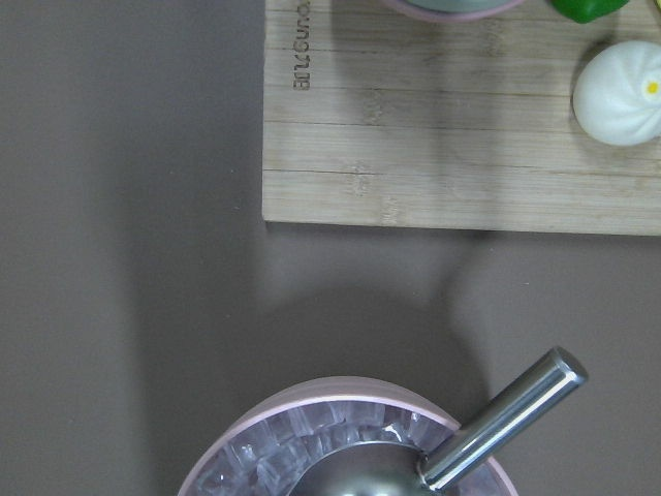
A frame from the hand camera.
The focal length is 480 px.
Quick check: how far is the metal scoop at [496, 424] from the spot at [534, 126]? Answer in millimetres.
Answer: 187 mm
What is the distance between the camera and the metal scoop at [496, 424]? Answer in millimetres.
Answer: 224 mm
How much greater is the camera distance to the spot at [187, 388] than to the spot at [639, 99]? Answer in millimetres.
Answer: 81 mm
Please tell me the depth of the spot at [128, 19] as seen from the camera. Answer in millimetres.
Answer: 315 mm
Quick one: depth of the spot at [254, 393]? Answer in millimetres.
Answer: 349 mm
Which one is deeper in the image, the spot at [411, 468] or the spot at [130, 180]?
Answer: the spot at [130, 180]
